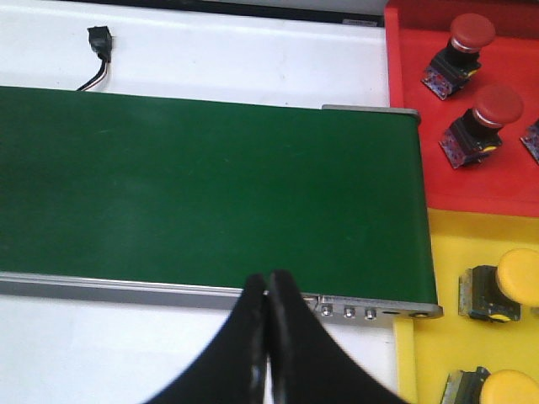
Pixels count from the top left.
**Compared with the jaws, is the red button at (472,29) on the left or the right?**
Right.

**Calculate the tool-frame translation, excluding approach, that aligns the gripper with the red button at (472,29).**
Right by 173 millimetres, up by 76 millimetres.

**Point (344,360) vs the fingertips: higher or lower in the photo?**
Lower.

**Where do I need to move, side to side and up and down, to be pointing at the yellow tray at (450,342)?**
Right by 136 millimetres, down by 149 millimetres.

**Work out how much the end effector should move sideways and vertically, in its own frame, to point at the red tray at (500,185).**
Right by 207 millimetres, down by 56 millimetres.

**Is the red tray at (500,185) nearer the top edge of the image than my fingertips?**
Yes.

